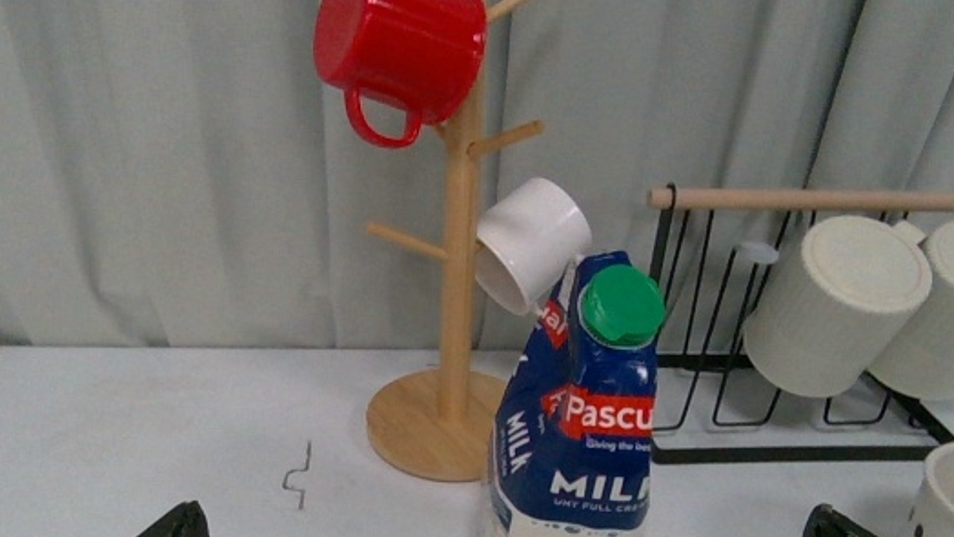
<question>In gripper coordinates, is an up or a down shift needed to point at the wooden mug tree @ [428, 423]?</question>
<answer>down</answer>
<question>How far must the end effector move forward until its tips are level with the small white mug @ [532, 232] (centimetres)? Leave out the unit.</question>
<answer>36.6</answer>
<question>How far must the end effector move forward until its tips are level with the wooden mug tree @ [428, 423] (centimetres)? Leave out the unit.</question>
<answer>35.4</answer>
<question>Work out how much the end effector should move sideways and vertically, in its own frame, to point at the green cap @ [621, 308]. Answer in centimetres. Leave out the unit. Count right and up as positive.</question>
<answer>[6.5, -5.1]</answer>
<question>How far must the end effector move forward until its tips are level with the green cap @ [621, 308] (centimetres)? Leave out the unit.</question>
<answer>16.7</answer>
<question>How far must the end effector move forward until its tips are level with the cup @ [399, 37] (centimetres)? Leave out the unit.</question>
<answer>30.8</answer>
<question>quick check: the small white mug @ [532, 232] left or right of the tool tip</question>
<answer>right</answer>
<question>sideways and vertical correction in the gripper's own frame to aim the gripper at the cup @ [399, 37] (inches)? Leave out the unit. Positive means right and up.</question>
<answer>[-0.8, 1.1]</answer>
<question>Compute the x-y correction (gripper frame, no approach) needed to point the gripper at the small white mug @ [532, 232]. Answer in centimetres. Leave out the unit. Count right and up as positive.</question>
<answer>[6.0, -9.5]</answer>
